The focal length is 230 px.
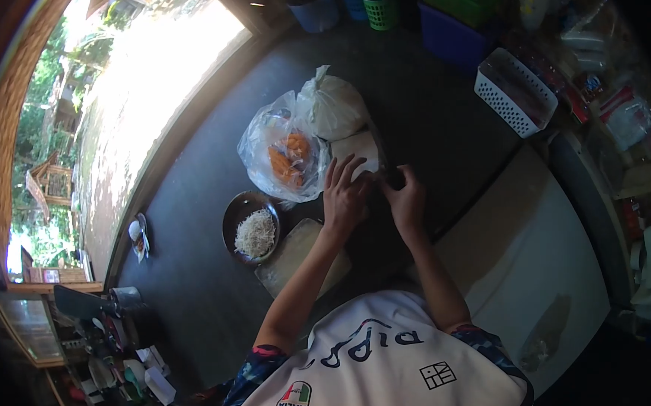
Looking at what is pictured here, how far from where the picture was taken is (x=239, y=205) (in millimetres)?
580

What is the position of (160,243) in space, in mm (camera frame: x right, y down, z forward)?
(-660, 155, 728)

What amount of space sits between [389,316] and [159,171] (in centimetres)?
94.8

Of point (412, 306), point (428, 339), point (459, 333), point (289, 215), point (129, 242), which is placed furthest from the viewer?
point (129, 242)

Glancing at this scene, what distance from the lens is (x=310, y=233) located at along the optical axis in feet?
1.705

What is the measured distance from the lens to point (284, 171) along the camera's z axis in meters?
0.537

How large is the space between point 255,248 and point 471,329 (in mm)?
515

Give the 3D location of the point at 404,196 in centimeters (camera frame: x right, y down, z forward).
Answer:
(14.6, -1.3, 40.6)

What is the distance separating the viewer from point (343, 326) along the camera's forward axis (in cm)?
37.6

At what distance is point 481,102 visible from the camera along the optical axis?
432 millimetres

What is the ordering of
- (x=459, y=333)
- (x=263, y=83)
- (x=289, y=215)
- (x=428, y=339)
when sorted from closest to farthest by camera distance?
1. (x=428, y=339)
2. (x=459, y=333)
3. (x=289, y=215)
4. (x=263, y=83)

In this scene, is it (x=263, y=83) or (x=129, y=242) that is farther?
(x=129, y=242)

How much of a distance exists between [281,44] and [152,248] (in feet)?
3.105

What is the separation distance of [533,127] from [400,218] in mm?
387

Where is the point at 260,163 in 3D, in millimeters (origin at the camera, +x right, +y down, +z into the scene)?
(-134, -82, 459)

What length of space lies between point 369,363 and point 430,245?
0.255m

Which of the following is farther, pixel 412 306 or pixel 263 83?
pixel 263 83

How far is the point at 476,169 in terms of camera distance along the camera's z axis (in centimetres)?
42.1

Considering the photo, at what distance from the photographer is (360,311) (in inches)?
15.81

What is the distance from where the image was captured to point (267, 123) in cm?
56.5

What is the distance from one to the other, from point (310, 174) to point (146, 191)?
0.752m

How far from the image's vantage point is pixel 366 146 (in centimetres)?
47.6
